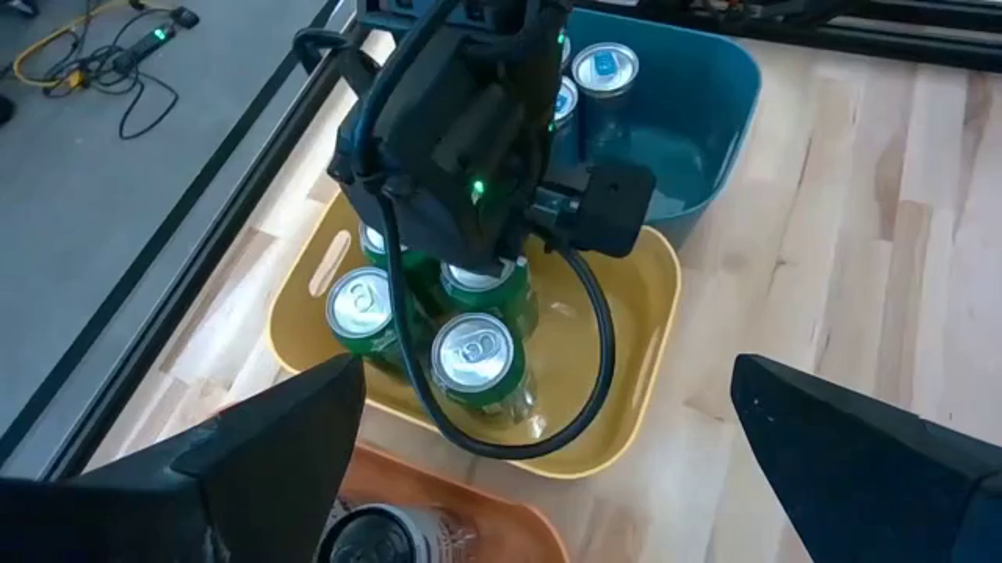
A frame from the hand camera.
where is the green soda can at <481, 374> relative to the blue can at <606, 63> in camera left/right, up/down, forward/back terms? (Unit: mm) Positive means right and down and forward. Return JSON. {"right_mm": -97, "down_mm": 236, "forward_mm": -74}
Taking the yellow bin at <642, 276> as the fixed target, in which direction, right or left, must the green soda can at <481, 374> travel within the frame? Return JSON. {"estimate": "right"}
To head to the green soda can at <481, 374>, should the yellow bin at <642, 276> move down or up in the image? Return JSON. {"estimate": "down"}
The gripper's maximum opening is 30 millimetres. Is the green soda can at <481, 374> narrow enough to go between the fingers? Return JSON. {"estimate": false}
